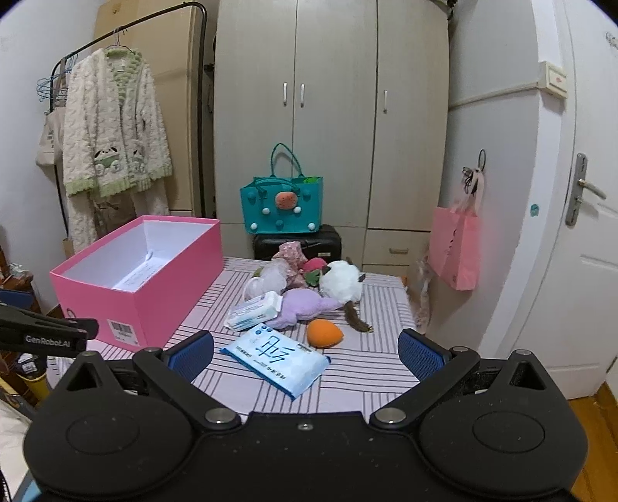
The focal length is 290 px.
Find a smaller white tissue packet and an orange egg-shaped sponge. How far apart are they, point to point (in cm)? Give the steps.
Smaller white tissue packet: pixel (260, 309), depth ≈ 39.3 cm
Orange egg-shaped sponge: pixel (323, 333), depth ≈ 37.9 cm
Gap across the image ≈ 9.1 cm
Depth gap = 39.3 − 37.9 = 1.4 cm
Straight-line distance = √(gap across the image² + depth gap²) = √(9.1² + 1.4²) = 9.2 cm
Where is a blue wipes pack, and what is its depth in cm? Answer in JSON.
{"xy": [286, 363], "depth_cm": 34.1}
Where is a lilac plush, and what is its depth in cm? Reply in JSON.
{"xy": [301, 304], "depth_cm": 42.4}
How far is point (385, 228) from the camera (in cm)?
129.0
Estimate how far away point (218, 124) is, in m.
1.073
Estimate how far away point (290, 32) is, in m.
0.895
